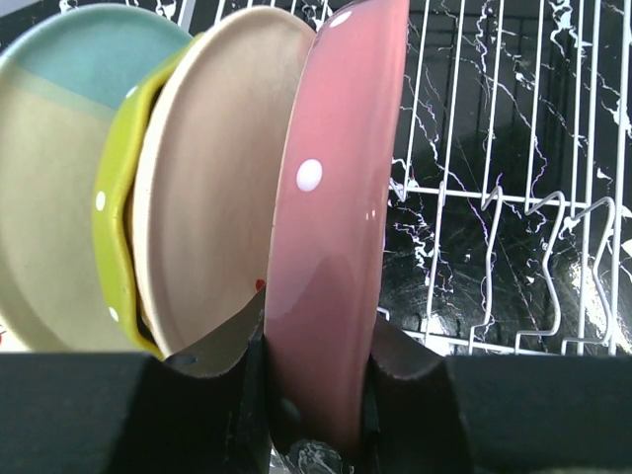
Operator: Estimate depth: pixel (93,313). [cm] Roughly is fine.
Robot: 19
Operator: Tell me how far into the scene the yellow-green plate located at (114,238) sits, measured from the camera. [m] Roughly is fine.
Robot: 0.14
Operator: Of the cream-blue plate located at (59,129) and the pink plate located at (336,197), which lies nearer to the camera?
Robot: pink plate
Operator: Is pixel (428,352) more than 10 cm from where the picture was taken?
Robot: no
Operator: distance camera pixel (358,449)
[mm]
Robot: 73
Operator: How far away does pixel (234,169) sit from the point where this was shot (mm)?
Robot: 162
